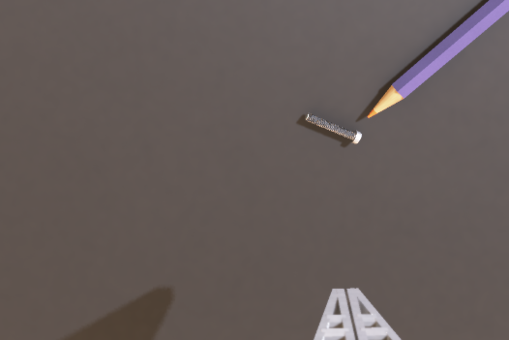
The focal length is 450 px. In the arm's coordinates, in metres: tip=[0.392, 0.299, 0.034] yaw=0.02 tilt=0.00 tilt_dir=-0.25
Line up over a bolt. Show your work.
Bolt: at (334, 128)
Going straight down, the gripper lands at: (317, 149)
Error right in the picture: about 0.007 m
Error up in the picture: about 0.015 m
Picture right, in the arm's axes = (cos(yaw), sin(yaw)) = (cos(0.02), sin(0.02)) = (1.000, 0.020)
Picture up, in the arm's axes = (-sin(yaw), cos(yaw)) = (-0.020, 1.000)
Move = error right * picture right + error up * picture up = 0.007 * (1.000, 0.020) + 0.015 * (-0.020, 1.000) = (0.007, 0.015) m
New position = tip + move = (0.392, 0.299) + (0.007, 0.015) = (0.399, 0.314) m
Distance to move = sqrt(0.007^2 + 0.015^2) = 0.017 m
Lined up before moving (within 0.02 m)? 0.017 < 0.02, so yes
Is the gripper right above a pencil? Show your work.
Pencil: at (489, 13)
Going straight down, the gripper lands at: (317, 149)
Error right in the picture: about 0.065 m
Error up in the picture: about 0.069 m
Picture right, in the arm's axes = (cos(yaw), sin(yaw)) = (cos(0.02), sin(0.02)) = (1.000, 0.020)
Picture up, in the arm's axes = (-sin(yaw), cos(yaw)) = (-0.020, 1.000)
Move = error right * picture right + error up * picture up = 0.065 * (1.000, 0.020) + 0.069 * (-0.020, 1.000) = (0.064, 0.070) m
New position = tip + move = (0.392, 0.299) + (0.064, 0.070) = (0.456, 0.369) m
Distance to move = sqrt(0.064^2 + 0.070^2) = 0.095 m
Lined up (within 0.02 m)? 0.095 >= 0.02, so no
